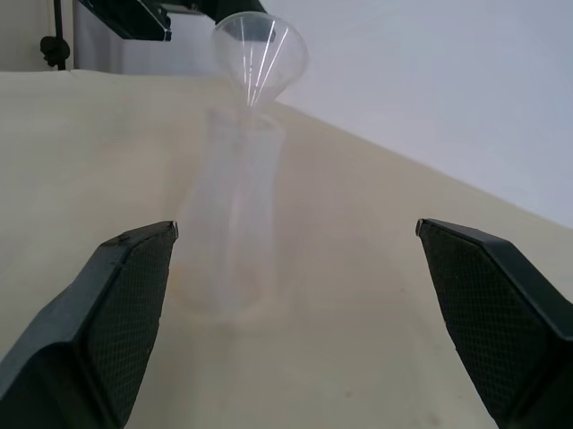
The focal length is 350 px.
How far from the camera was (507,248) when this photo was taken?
0.235ft

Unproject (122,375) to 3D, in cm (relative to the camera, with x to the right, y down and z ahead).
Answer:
(-3.0, 3.1, 6.6)

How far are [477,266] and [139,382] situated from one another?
0.247 feet

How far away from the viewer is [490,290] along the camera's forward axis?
0.069 meters

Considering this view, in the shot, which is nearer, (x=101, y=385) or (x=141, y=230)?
(x=101, y=385)

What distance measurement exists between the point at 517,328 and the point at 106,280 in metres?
0.075

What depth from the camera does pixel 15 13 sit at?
0.916 metres

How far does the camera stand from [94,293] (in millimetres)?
61

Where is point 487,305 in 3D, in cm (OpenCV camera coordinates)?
(4.2, 1.9, 7.0)

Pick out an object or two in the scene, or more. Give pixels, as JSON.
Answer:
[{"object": "funnel", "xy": [260, 57]}, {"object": "bottle", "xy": [231, 223]}]

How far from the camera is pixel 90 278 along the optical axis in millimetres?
64

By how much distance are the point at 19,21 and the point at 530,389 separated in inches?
49.29

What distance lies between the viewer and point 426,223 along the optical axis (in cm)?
9.8

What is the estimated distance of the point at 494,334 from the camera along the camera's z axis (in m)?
0.067

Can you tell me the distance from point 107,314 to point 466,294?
0.073 m

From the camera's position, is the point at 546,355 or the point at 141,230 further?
the point at 141,230

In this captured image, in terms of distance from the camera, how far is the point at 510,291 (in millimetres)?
64
